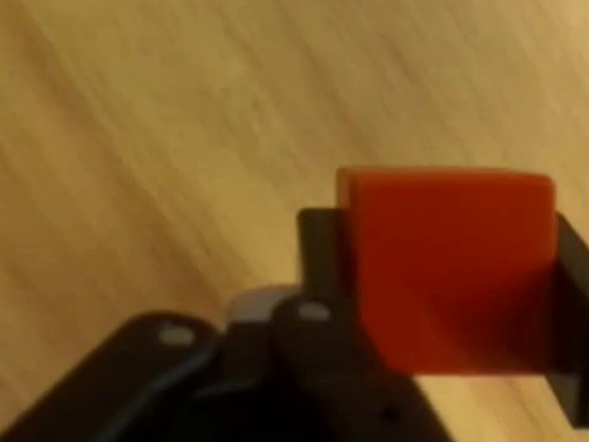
In this photo, of the orange block seen at <460, 278> and the spot at <53, 352>, the one closer to the camera is the orange block seen at <460, 278>.
The distance from the camera to the spot at <216, 28> comes out to 0.203m.
Looking through the camera, the spot at <344, 137> is about 0.214m away.
The distance from the spot at <507, 371> to the orange block seen at <460, 278> is 0.017m.
Looking at the spot at <30, 349> and the spot at <507, 371>, the one further back is the spot at <30, 349>.
The spot at <373, 34> has a depth from the camera of 0.215m.
The picture puts the spot at <539, 14> at a depth of 0.228m.
